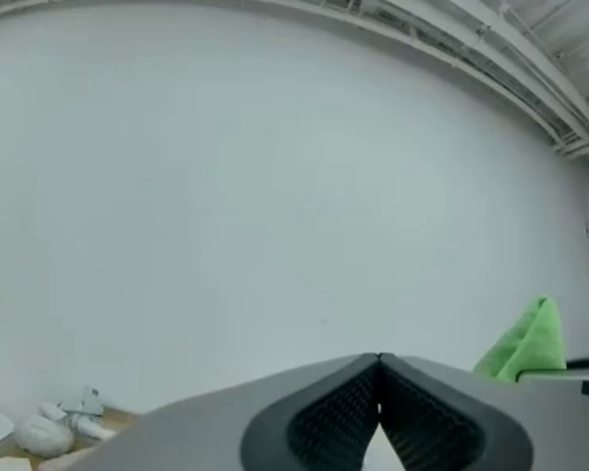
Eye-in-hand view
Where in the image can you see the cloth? (533, 340)
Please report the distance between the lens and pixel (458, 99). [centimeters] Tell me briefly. 117.9cm from the camera.
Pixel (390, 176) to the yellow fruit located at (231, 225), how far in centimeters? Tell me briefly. I'd need a view that shows the yellow fruit, and this one doesn't.
